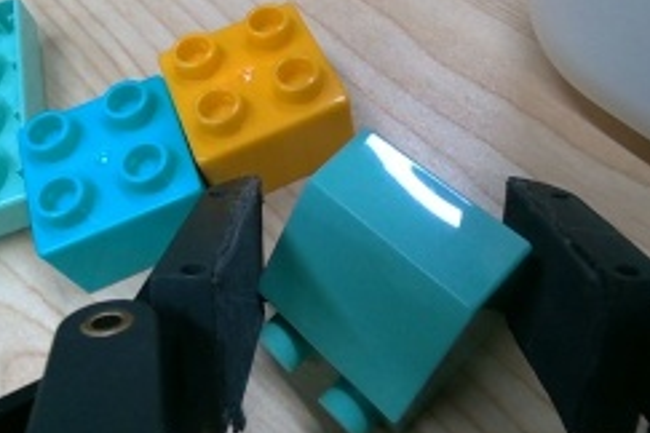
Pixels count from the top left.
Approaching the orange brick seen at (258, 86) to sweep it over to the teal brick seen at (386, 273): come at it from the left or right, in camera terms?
left
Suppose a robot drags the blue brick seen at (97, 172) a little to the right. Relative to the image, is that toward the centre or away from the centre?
toward the centre
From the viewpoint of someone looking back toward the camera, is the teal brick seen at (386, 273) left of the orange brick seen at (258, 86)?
yes
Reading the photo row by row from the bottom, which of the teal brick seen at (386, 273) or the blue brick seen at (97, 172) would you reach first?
the teal brick
